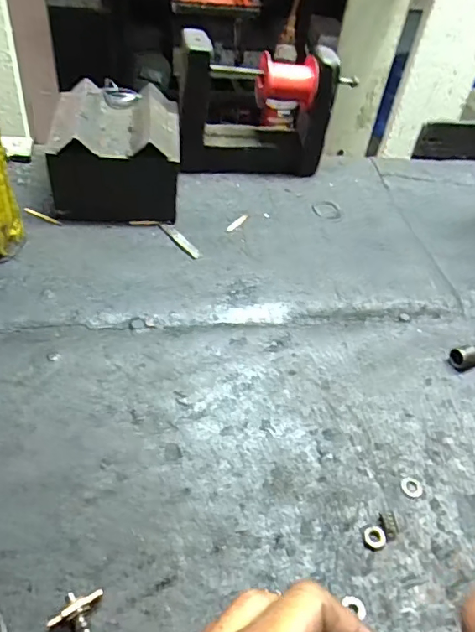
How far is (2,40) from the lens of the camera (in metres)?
0.625

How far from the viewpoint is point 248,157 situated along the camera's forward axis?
0.588 m

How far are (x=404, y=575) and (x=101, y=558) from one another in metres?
0.181

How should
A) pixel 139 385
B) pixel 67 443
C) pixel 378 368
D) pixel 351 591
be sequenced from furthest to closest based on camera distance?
pixel 378 368 → pixel 139 385 → pixel 67 443 → pixel 351 591

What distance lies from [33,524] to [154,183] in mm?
311

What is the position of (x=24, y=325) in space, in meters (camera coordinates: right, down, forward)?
(-0.173, 0.008, 0.412)

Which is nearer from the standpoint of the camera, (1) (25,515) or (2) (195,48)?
(1) (25,515)

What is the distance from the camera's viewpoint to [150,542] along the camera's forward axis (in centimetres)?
30.7

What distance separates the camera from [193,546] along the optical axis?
309 mm

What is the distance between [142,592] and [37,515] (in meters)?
0.080

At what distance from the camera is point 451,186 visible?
656 millimetres

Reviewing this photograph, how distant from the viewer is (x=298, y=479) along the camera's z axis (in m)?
0.344

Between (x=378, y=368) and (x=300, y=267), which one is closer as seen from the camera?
(x=378, y=368)

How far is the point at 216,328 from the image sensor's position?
431mm

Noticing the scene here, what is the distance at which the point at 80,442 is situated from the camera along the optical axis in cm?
34.7

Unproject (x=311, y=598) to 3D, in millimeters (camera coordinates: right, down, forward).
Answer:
(31, 118, 212)

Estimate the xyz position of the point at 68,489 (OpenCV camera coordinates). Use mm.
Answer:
(-108, 111, 323)

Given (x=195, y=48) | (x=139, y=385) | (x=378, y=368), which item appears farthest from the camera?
(x=195, y=48)

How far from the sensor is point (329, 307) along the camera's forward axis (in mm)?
465

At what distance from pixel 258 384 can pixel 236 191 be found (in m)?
0.268

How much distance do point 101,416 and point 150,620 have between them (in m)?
0.136

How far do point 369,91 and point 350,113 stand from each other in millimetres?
56

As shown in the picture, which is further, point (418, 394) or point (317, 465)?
point (418, 394)
